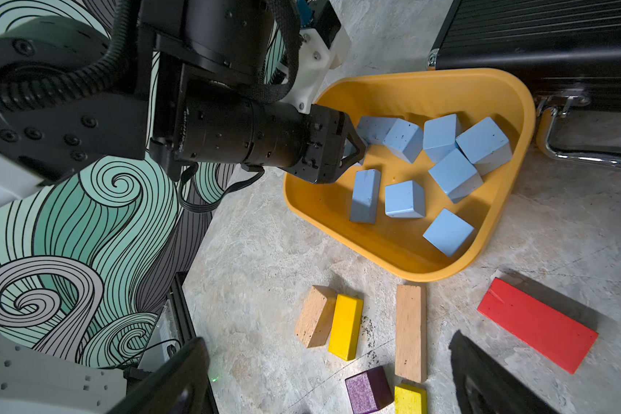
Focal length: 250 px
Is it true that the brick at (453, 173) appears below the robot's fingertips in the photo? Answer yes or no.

No.

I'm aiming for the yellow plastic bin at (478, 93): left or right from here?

Right.

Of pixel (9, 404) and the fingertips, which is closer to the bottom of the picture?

Pixel (9, 404).

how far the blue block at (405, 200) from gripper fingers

17.4cm.

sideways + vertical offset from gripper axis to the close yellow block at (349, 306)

Right 2.9cm / down 12.0cm.

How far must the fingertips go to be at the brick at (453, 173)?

18.4cm.

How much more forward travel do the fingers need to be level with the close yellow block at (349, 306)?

13.5cm.

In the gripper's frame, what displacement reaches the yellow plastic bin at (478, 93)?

Right 12.8cm / up 7.9cm / forward 16.3cm.

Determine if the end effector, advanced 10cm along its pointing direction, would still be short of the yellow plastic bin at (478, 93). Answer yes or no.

Yes.

